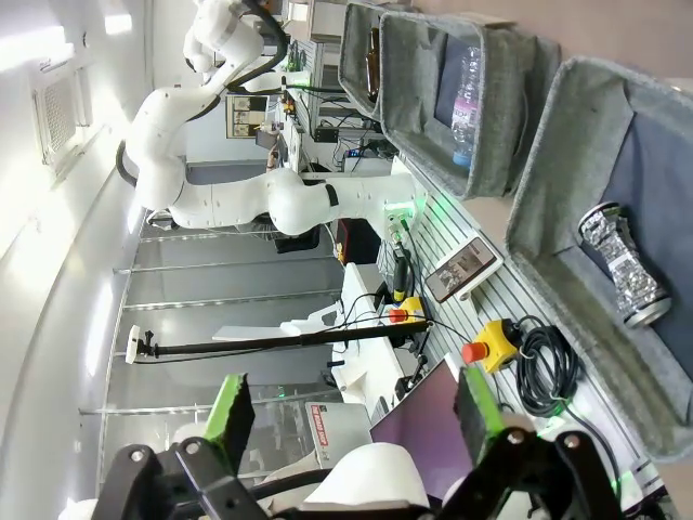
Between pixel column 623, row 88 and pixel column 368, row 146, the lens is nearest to pixel column 623, row 88.
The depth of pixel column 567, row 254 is 38.3 cm.
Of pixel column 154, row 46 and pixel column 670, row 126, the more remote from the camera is pixel column 154, row 46.
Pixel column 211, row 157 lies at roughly 515.8 cm from the camera.
